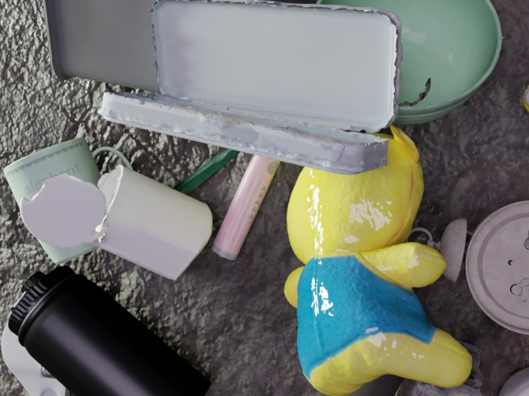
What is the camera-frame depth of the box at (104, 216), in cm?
63.4
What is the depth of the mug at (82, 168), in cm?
69.8
